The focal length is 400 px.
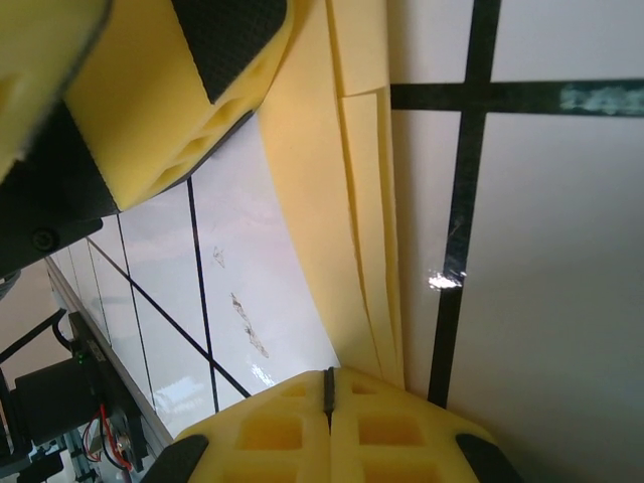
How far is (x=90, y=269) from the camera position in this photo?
0.323 metres

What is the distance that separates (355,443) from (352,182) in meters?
0.044

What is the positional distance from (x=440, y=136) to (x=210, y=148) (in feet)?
0.196

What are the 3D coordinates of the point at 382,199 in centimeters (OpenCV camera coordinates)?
(1.1, -0.8, 7.0)

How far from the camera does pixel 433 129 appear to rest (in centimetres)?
6.2

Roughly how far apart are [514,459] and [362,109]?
0.064 metres

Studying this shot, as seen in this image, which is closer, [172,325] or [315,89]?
[315,89]

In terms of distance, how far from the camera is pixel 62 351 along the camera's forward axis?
635 millimetres

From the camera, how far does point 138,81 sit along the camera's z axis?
69mm

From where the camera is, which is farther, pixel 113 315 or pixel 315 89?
pixel 113 315

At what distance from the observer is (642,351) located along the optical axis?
1.90 inches

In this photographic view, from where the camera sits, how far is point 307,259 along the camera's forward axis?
0.091 meters

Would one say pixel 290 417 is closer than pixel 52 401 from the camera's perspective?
Yes

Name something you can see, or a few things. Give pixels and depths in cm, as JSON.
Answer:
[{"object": "paper", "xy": [342, 201], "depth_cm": 7.7}]

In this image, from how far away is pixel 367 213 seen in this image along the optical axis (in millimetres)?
73

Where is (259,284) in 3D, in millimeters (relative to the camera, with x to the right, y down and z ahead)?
(-18, 11, 117)

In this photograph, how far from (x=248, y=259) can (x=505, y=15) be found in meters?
0.088

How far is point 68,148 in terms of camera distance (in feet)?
0.262
